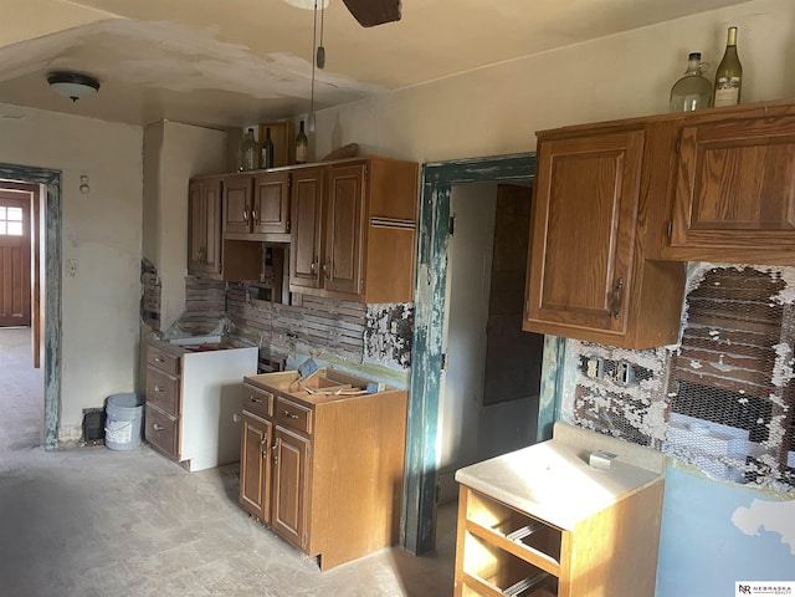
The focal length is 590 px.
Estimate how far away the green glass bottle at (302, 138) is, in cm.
346.9
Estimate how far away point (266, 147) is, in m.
3.713
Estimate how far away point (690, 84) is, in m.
1.876
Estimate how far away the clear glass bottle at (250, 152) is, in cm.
383.0
